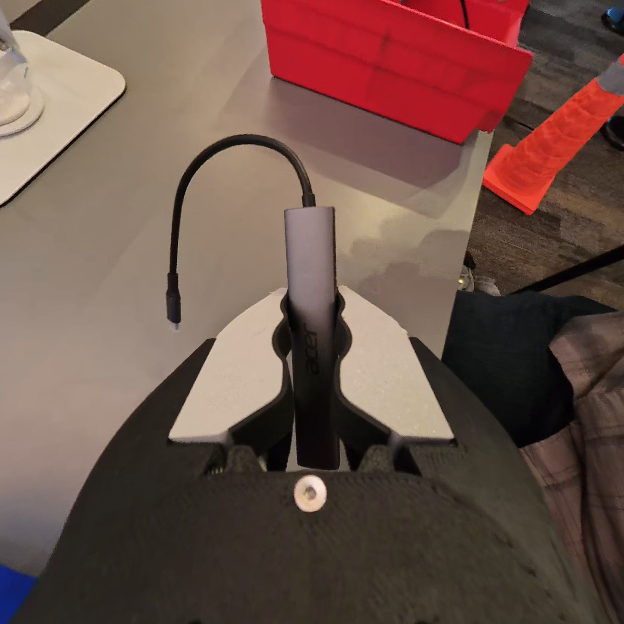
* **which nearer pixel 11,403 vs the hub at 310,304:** the hub at 310,304
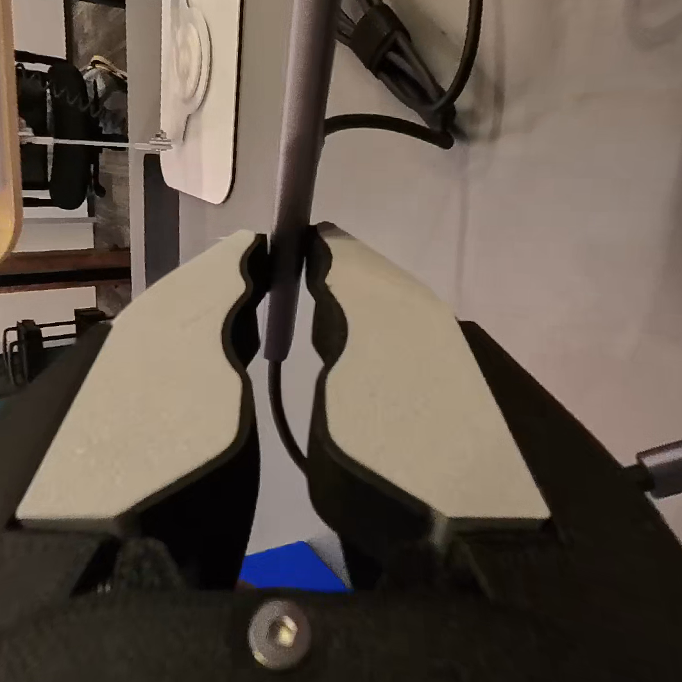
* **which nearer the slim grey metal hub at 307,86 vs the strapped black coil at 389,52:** the slim grey metal hub
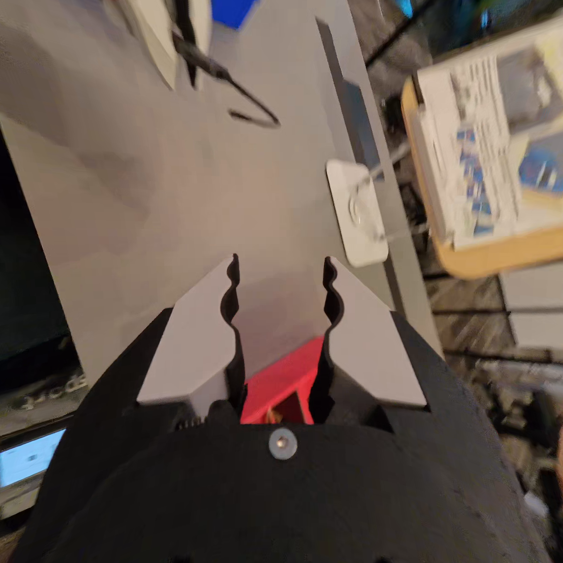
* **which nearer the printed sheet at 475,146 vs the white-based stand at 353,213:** the printed sheet
